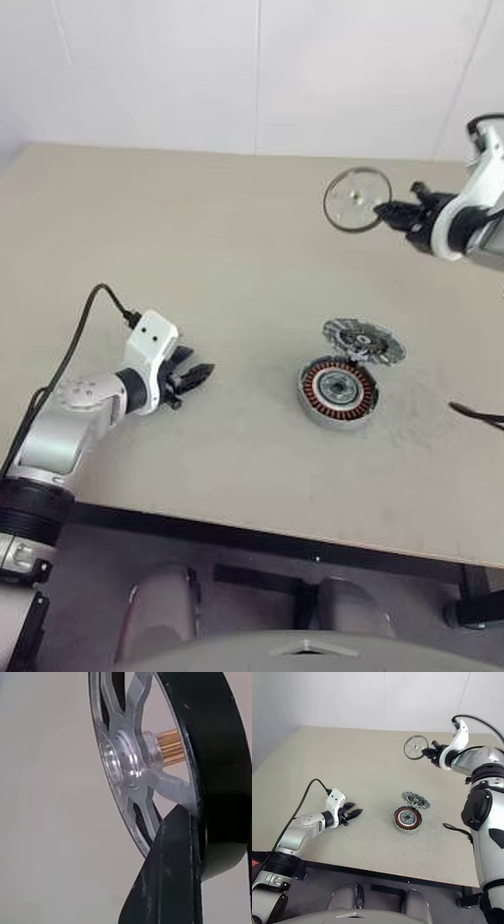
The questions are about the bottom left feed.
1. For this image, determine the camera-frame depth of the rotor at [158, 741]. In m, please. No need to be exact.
0.13
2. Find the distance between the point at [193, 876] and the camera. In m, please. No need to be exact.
0.07
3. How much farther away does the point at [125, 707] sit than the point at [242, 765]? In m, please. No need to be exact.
0.05
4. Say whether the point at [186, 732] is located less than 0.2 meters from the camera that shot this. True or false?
true
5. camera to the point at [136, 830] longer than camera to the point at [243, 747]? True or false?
true
